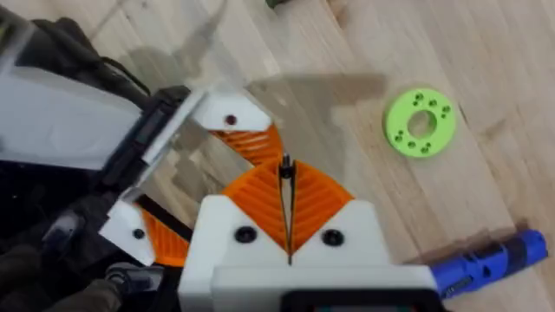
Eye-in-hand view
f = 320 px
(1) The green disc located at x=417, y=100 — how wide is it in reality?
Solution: 9 cm
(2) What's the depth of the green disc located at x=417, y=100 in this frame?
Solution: 40 cm
